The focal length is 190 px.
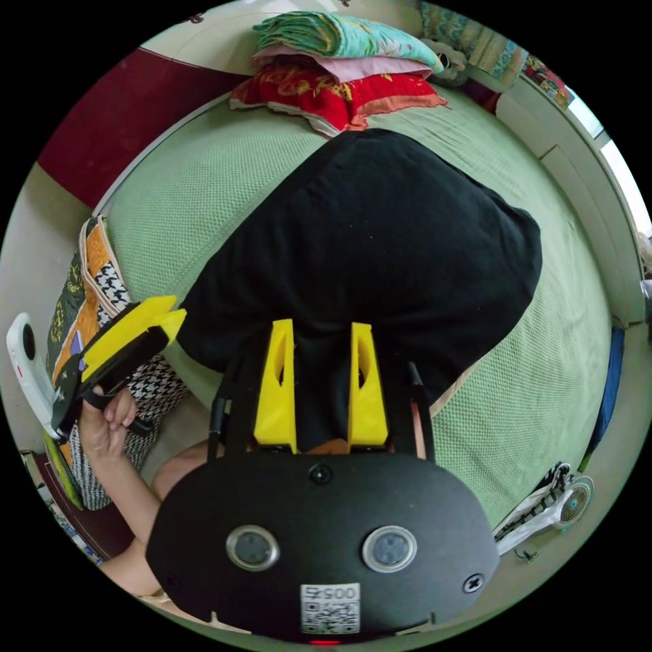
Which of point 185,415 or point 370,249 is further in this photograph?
point 185,415

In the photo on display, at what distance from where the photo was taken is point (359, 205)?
0.566ft

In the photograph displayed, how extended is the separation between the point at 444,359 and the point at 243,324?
0.755ft

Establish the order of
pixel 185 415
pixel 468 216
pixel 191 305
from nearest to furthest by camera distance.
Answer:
1. pixel 468 216
2. pixel 191 305
3. pixel 185 415

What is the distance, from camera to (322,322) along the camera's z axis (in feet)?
0.641

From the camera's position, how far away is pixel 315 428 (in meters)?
0.204

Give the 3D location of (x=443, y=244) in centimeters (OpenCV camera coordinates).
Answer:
(12.1, -8.9, 16.4)

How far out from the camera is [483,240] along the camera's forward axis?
0.158 m

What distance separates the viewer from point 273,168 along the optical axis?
0.294 meters

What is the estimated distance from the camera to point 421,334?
183 mm

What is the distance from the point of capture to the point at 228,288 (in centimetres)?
19.9

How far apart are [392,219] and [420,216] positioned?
32 mm

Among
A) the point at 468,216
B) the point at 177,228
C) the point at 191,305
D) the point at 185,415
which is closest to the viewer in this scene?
the point at 468,216

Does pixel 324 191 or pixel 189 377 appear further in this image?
pixel 189 377

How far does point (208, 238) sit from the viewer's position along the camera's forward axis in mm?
283

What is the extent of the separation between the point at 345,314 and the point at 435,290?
9.6 cm

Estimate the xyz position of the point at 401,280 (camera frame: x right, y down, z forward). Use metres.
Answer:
(0.074, -0.048, 0.175)

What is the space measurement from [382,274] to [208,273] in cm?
20.8

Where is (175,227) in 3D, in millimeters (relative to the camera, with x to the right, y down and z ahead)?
(-309, -208, 281)

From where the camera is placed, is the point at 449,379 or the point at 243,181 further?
the point at 243,181

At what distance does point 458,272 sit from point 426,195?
93mm

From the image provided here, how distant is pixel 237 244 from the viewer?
0.641ft

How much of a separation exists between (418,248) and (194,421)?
1096 millimetres
